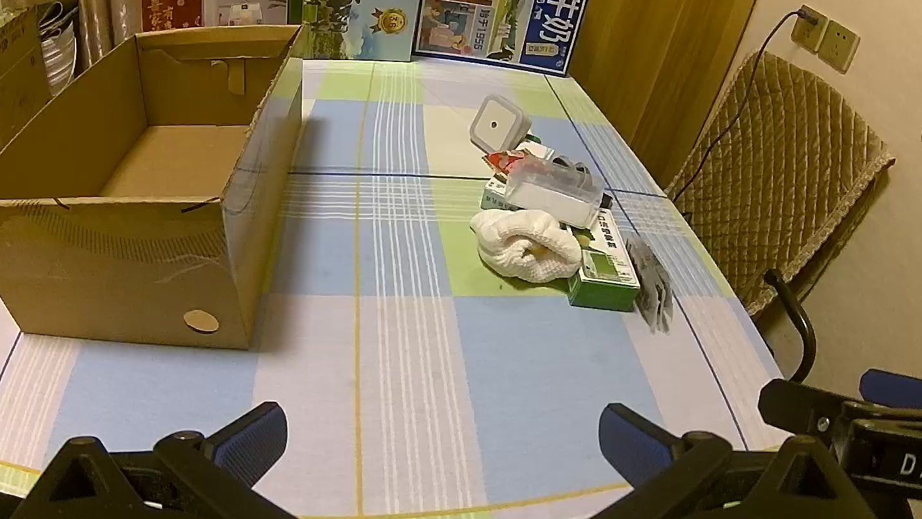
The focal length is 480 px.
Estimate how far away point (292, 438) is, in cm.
28.3
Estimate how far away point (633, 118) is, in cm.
101.4
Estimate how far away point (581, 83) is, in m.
0.925
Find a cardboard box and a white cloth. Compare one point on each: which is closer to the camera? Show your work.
Cardboard box: at (124, 218), depth ≈ 21.8 cm
White cloth: at (525, 244), depth ≈ 39.2 cm
Comparison: 21.8 < 39.2
Closer to the camera: cardboard box
